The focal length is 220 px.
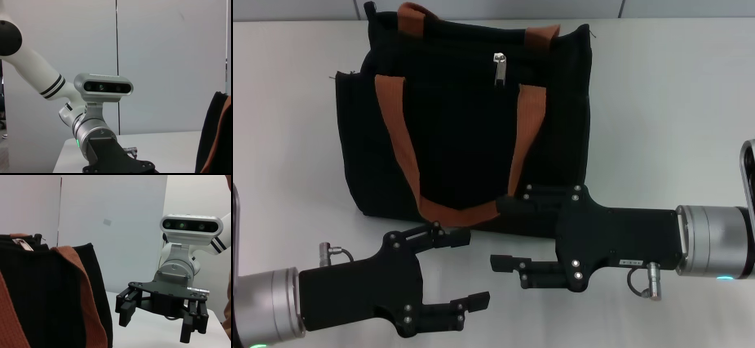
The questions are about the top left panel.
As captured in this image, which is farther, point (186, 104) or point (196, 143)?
point (186, 104)

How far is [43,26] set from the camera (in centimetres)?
80.2

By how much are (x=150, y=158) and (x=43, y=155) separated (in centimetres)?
41.7

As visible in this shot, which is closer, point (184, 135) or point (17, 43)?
point (17, 43)

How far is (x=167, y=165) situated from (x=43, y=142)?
0.467m

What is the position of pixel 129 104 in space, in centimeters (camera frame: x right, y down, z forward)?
(4.5, 6.8, 85.4)

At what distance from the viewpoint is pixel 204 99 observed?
871mm

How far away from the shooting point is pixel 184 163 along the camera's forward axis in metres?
0.623

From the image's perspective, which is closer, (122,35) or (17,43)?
(17,43)

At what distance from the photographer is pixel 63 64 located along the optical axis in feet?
2.684

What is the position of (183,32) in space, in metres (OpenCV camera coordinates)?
(0.250, -0.208, 0.844)

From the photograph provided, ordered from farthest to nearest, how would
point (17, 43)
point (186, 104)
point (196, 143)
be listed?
point (186, 104)
point (196, 143)
point (17, 43)

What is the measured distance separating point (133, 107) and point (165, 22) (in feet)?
1.140

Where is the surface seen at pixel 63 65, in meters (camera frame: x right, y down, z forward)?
(-0.204, -0.081, 0.818)

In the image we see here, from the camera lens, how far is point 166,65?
849mm

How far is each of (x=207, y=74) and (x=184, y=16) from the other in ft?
0.793

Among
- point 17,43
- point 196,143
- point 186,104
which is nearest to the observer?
point 17,43

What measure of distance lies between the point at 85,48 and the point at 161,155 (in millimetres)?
461

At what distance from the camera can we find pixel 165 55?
84.6 centimetres

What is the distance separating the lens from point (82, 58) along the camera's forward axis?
822mm

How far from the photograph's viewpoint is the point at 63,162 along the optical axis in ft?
2.081

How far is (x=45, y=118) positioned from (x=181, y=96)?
0.530m

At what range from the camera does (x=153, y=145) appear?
752 mm
